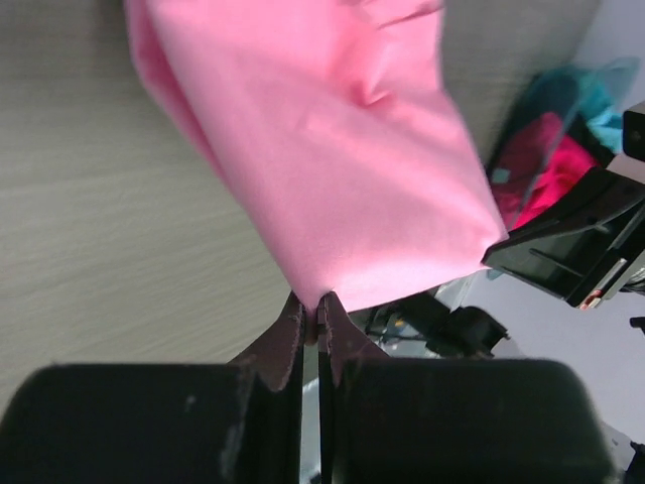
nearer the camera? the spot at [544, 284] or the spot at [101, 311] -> The spot at [101, 311].
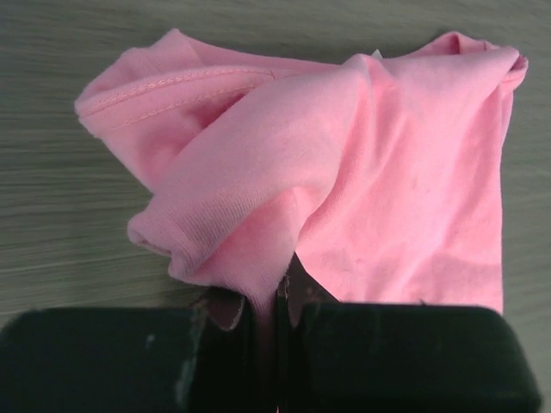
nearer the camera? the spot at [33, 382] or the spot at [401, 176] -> The spot at [33, 382].
